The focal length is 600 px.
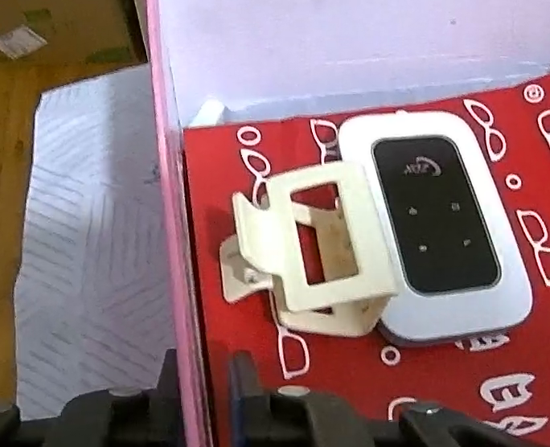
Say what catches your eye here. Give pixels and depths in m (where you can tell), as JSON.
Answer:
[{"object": "black panel", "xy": [437, 226], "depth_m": 0.204}, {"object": "cream plastic holder", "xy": [308, 250], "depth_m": 0.204}, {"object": "pink box", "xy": [179, 226]}]

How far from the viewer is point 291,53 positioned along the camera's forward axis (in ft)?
0.761

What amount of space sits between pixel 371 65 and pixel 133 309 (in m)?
0.139

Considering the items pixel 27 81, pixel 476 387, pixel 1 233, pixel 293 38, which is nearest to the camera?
pixel 476 387

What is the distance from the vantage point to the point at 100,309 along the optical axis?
0.225 m

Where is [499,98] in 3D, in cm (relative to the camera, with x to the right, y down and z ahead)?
(10.1, -5.5, 25.0)

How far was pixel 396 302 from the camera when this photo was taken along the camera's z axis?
189 mm

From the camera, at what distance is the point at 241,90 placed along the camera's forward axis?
242 mm

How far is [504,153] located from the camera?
233 mm

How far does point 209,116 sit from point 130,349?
9.9cm

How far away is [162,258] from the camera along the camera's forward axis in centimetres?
23.7

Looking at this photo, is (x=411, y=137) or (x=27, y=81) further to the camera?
(x=27, y=81)

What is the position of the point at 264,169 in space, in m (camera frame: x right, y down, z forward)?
(-0.004, -0.021, 0.227)

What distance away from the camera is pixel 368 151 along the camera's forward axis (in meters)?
0.224

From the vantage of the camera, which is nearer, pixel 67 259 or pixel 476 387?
pixel 476 387

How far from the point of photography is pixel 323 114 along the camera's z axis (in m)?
0.246

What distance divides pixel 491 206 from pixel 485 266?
2.7 centimetres

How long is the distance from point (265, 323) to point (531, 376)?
0.091 meters
